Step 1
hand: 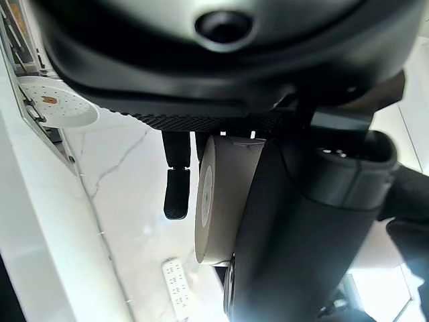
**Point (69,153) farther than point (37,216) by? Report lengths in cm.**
37.4 cm.

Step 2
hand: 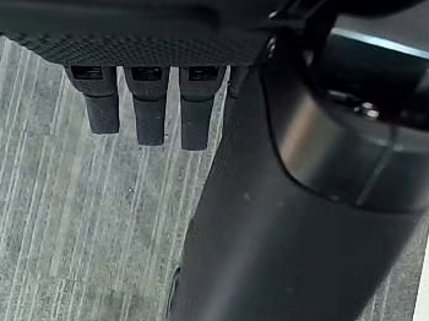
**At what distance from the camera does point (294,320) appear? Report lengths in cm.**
7.8 cm.

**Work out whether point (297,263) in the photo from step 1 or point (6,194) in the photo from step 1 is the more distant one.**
Point (6,194) in the photo from step 1.

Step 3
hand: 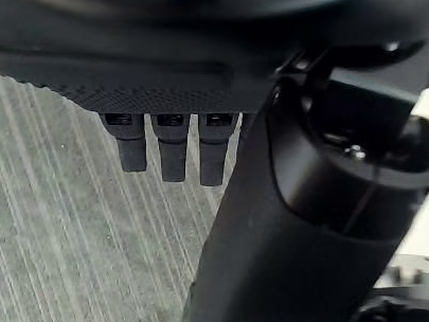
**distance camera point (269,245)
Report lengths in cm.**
6.3 cm.

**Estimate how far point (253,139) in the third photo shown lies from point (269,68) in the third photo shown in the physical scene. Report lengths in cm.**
1.4 cm.

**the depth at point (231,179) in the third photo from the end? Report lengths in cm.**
8.7 cm.

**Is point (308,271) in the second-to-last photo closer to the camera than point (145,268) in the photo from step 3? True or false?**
True.

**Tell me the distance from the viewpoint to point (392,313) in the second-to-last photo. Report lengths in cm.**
62.2 cm.

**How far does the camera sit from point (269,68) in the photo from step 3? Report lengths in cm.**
6.0 cm.

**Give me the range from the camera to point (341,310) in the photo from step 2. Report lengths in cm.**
7.6 cm.

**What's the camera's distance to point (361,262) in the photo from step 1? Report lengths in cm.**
9.8 cm.

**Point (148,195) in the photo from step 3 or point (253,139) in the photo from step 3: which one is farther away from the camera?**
Point (148,195) in the photo from step 3.

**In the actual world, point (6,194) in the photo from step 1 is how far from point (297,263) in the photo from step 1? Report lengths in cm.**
28.9 cm.

